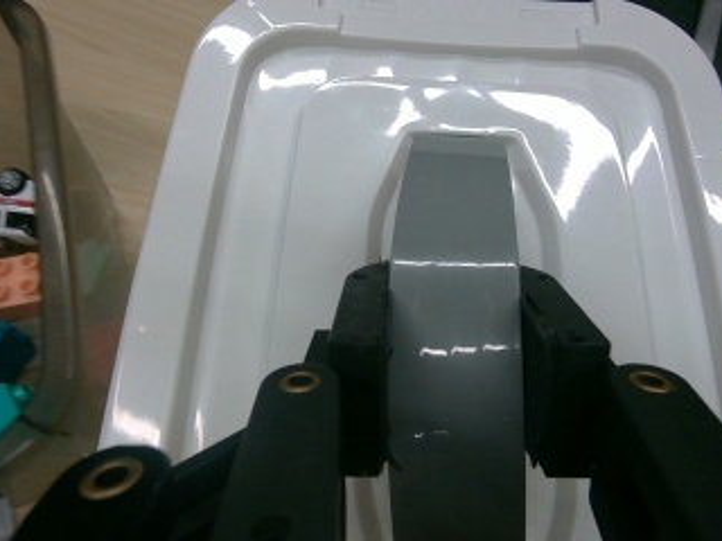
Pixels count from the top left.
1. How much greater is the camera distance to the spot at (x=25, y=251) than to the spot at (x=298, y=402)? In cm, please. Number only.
24.8
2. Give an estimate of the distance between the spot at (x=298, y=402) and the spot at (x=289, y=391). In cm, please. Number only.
0.3
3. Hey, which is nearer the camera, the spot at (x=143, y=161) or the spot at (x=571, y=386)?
spot at (x=571, y=386)
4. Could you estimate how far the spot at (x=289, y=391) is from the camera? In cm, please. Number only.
7.0
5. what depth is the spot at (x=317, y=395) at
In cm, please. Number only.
6.8
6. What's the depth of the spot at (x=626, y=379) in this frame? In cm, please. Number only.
6.7
